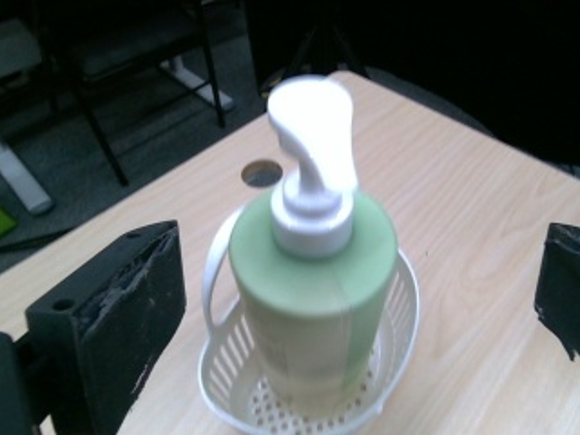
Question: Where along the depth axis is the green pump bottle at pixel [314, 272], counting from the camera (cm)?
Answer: 16.1

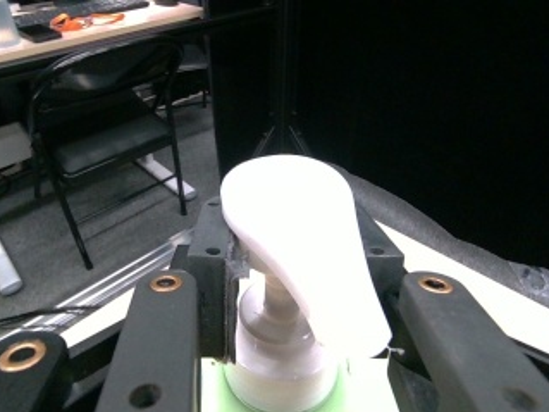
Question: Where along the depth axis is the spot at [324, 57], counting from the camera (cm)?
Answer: 131.7

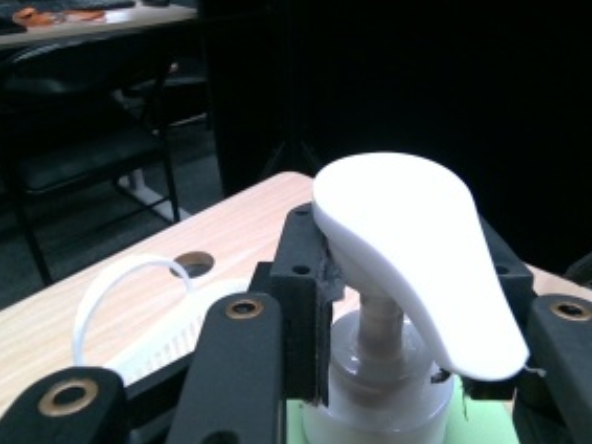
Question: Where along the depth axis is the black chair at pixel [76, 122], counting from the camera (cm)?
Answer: 135.5

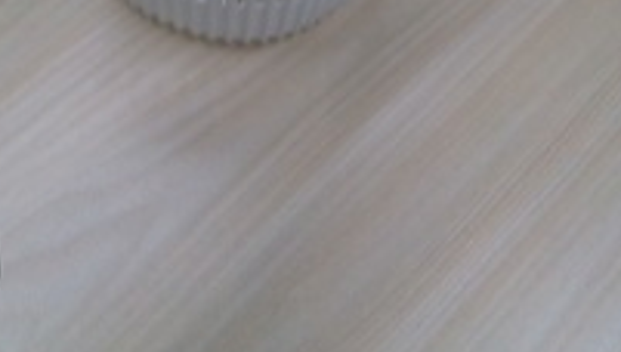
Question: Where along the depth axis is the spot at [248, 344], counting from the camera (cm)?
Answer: 23.6

